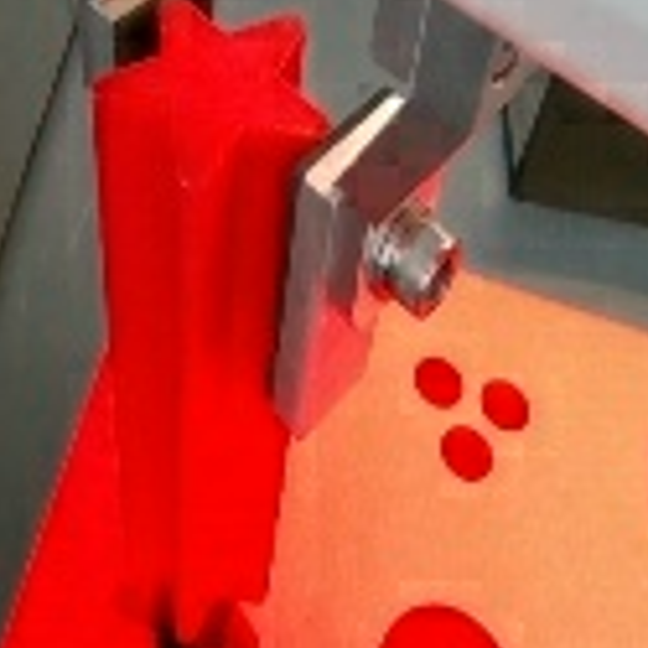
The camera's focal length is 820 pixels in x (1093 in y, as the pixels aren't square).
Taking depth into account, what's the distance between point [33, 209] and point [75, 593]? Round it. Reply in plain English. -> It comes to 17 centimetres.
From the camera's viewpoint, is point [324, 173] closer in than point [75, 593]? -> Yes
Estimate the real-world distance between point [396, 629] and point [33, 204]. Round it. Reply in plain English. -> Around 21 centimetres.
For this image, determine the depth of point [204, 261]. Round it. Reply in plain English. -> Estimated at 12 centimetres.
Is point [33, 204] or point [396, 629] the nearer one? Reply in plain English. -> Point [396, 629] is nearer the lens.
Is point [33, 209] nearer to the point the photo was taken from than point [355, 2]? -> Yes
